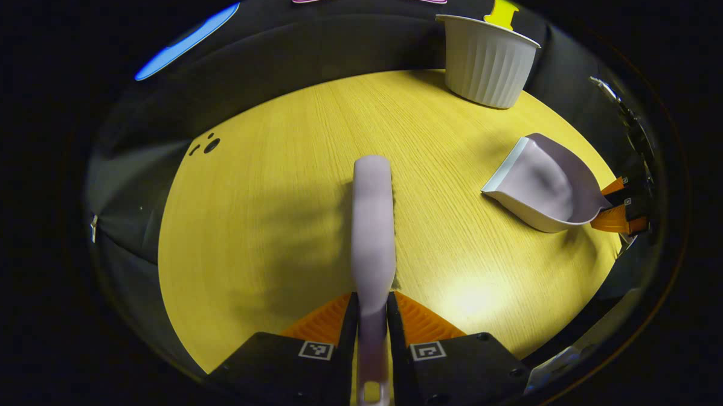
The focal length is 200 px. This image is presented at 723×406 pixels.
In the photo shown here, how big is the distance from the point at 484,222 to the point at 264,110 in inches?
20.94

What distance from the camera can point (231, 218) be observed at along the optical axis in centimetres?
24.5

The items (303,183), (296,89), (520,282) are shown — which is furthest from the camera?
(296,89)

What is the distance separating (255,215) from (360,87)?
15.72 inches

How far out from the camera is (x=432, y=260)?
189mm

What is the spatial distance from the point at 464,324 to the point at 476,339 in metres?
0.12

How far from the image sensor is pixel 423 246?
0.20m

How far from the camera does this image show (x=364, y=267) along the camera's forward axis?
11.7 centimetres

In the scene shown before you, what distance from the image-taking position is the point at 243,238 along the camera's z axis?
0.23 metres

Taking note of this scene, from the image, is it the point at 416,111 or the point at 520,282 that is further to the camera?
the point at 416,111

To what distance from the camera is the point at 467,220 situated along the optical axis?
208 millimetres

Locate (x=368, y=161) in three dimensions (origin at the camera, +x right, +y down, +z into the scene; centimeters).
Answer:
(0.6, -3.9, 15.7)

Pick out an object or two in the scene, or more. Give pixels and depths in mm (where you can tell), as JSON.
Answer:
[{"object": "white ribbed garbage bin", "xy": [488, 60]}, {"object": "dustpan", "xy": [542, 183]}, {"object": "yellow tabletop", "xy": [267, 217], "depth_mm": 241}, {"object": "pale lilac broom", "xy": [373, 223], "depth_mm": 129}]

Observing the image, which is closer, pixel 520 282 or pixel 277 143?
pixel 520 282

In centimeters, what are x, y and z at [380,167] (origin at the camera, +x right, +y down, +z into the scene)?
(1.5, -3.3, 15.4)

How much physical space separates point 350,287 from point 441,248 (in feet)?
0.36

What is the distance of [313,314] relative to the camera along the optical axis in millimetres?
100

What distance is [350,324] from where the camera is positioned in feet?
0.30
